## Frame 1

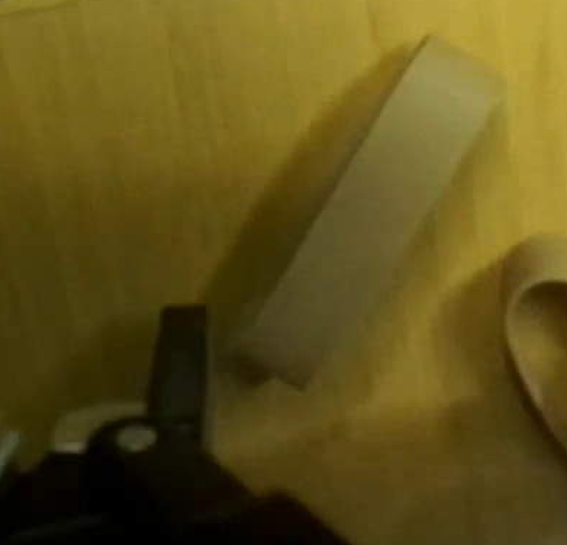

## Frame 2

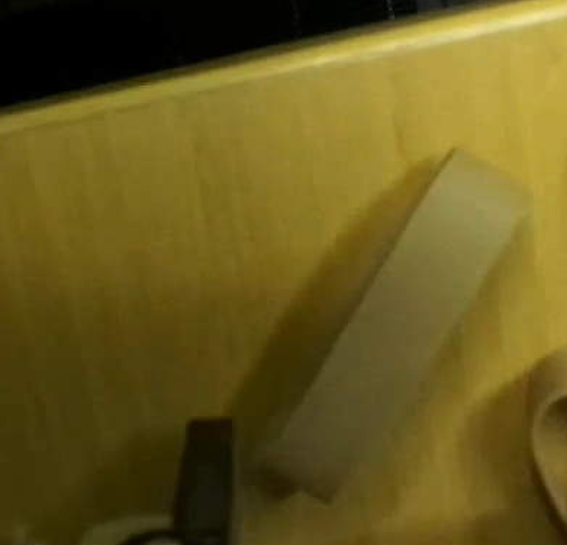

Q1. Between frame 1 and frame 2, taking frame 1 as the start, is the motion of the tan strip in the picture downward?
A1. yes

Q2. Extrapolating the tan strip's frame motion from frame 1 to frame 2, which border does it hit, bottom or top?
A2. bottom

